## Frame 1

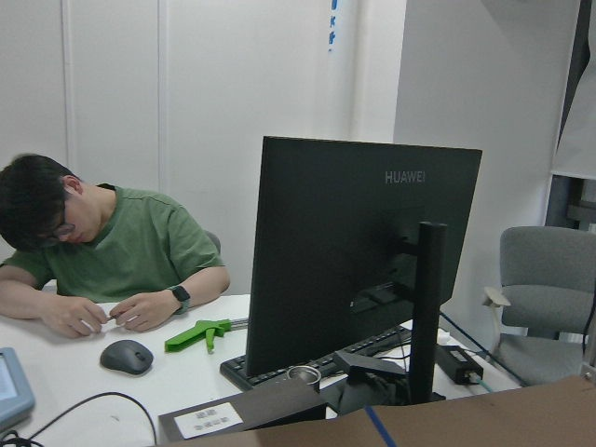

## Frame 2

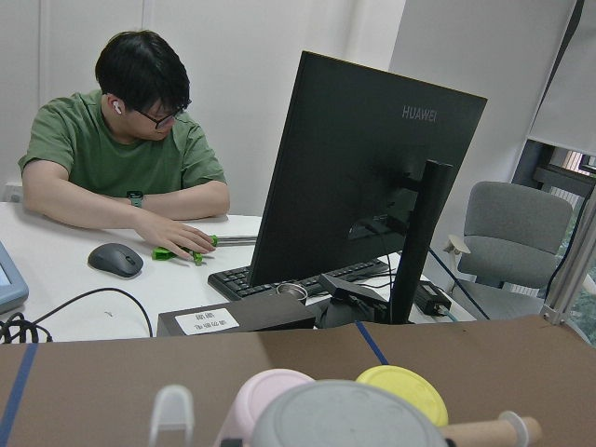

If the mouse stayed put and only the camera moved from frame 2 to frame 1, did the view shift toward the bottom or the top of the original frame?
the top
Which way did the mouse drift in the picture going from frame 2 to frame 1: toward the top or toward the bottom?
toward the bottom
